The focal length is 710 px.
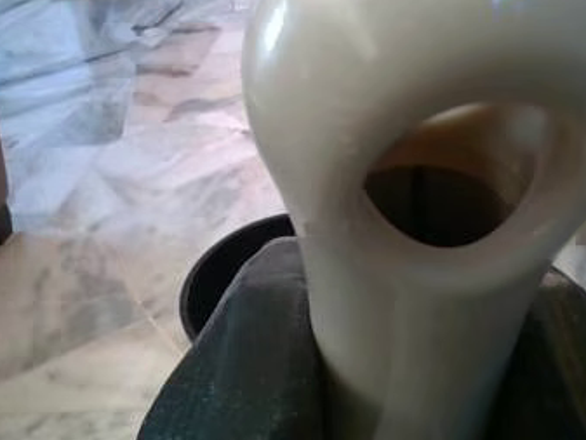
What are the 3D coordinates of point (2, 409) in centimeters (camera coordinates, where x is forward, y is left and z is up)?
(110.8, 43.6, -28.6)

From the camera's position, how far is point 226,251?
88.9 cm

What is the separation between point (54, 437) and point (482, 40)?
3.597 ft

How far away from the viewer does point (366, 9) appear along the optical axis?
68 millimetres

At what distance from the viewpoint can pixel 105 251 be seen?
1.395m

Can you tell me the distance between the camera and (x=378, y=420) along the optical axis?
0.232 ft

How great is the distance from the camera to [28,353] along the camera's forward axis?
119.9 cm

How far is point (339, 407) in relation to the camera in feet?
0.238

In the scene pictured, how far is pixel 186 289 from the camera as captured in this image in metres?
0.830

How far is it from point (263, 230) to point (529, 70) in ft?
2.763

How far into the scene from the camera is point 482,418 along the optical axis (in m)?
0.073

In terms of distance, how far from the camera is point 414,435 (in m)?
0.072

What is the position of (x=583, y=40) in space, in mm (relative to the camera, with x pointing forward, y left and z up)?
(68, -29, 18)

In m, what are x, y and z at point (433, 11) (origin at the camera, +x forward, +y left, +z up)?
(0.067, -0.014, 0.020)
